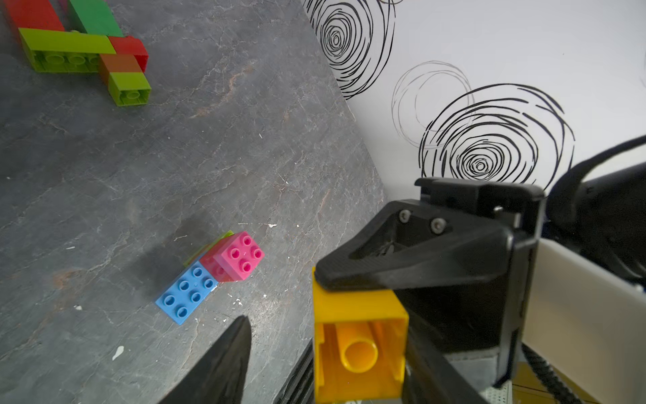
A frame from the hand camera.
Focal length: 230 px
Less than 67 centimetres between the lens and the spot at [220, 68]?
yes
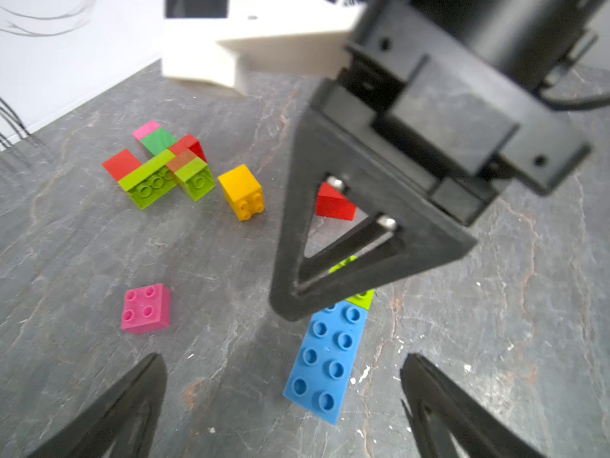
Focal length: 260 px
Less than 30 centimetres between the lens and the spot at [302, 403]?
yes
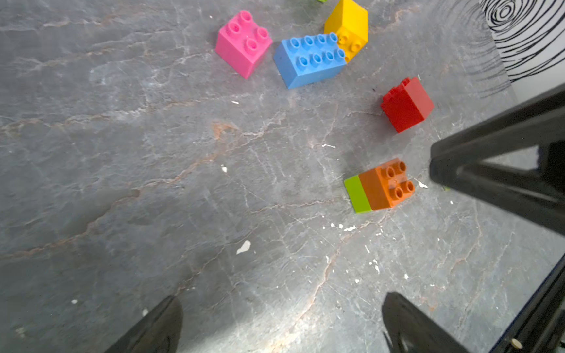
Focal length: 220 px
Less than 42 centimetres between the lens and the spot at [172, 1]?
yes
